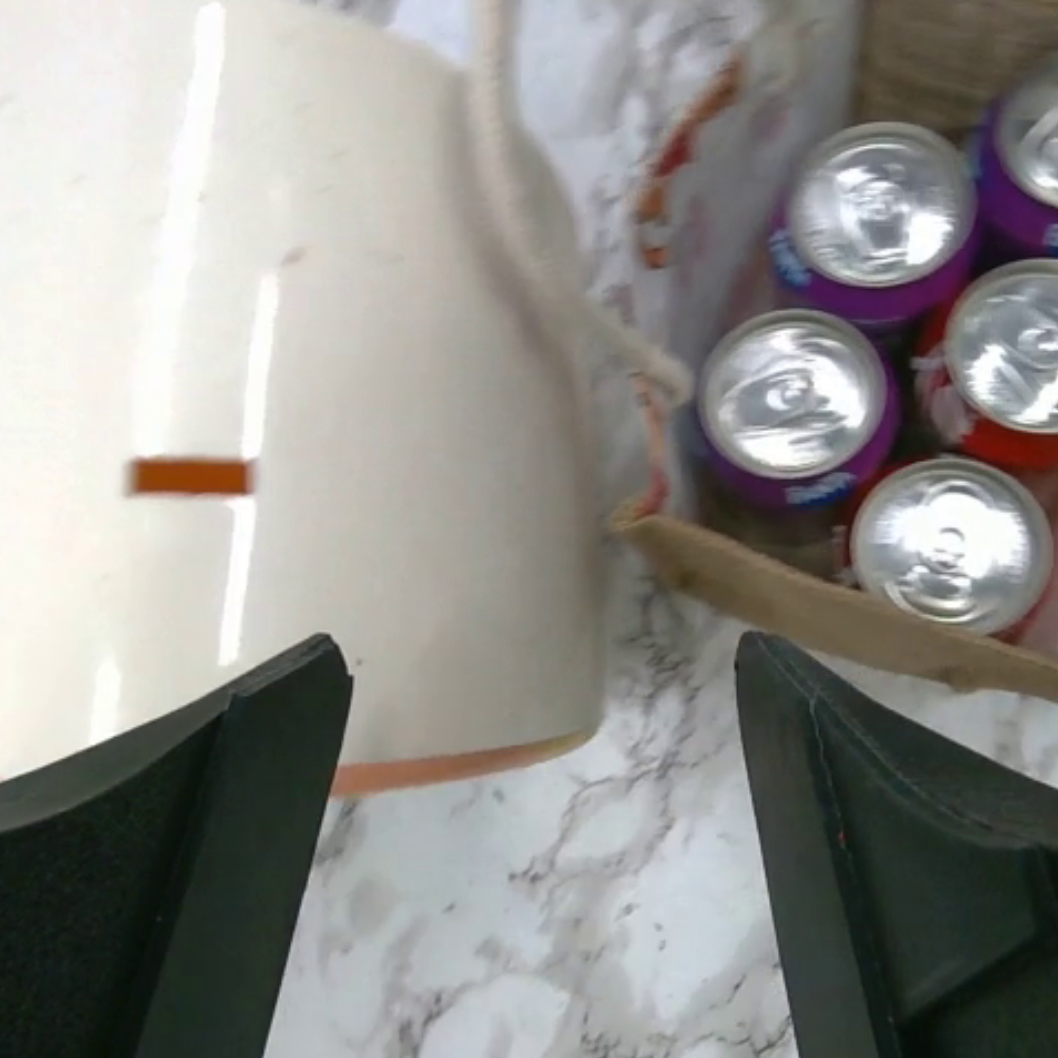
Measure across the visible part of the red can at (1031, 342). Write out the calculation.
Actual span ≈ 6.3 cm
Opposite edges: (1031, 260), (1031, 469)
Span in pixels = 469 - 260 = 209 px
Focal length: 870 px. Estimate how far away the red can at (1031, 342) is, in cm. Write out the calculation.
Depth = focal length × actual span / span in pixels = 870 × 6.3 / 209 = 26.2 cm
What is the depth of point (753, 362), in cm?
27.3
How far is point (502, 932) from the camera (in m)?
0.385
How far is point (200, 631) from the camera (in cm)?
16.2
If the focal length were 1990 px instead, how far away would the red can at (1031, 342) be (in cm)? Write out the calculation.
Depth = focal length × actual span / span in pixels = 1990 × 6.3 / 209 = 60.0 cm
